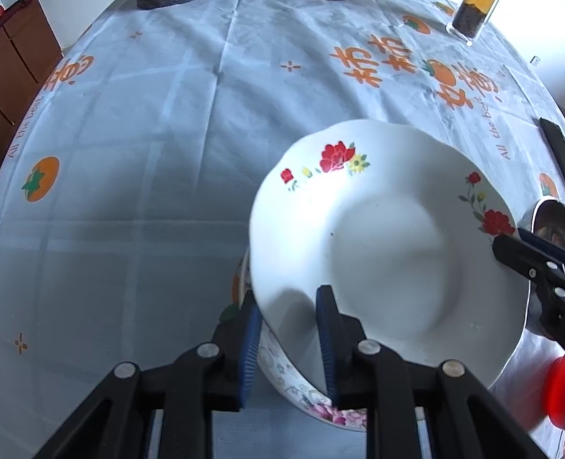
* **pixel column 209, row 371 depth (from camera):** 3 in
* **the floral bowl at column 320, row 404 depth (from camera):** 5 in
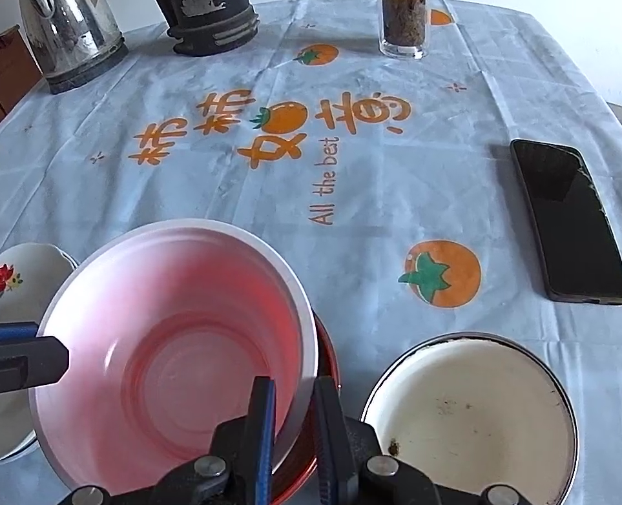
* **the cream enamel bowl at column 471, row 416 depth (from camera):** 8 in
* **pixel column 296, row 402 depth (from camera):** 5 in
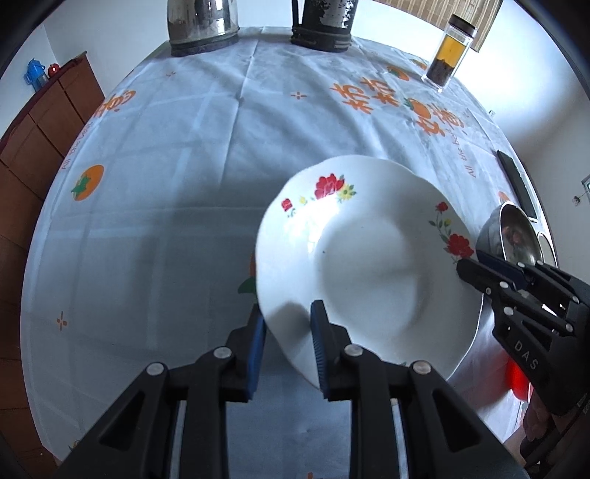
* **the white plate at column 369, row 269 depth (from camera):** 6 in
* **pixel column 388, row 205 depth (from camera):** 7 in
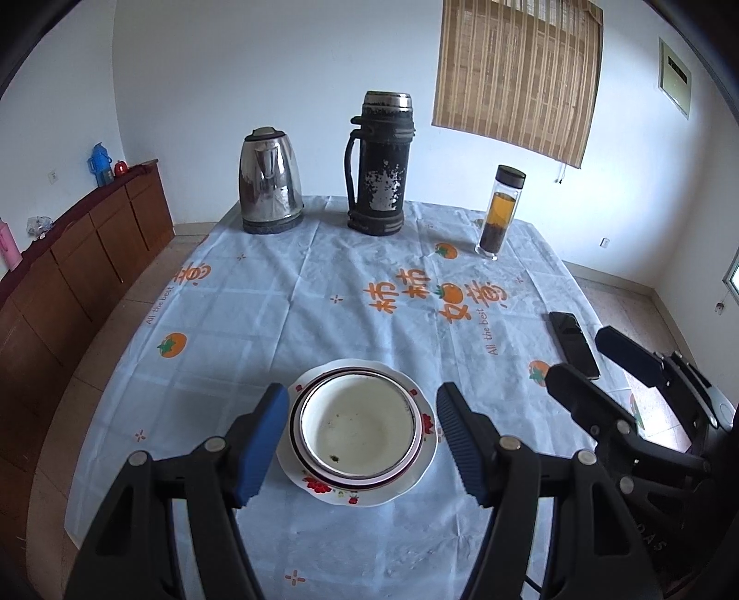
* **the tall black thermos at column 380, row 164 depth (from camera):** 20 in
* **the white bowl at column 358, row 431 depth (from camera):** 11 in
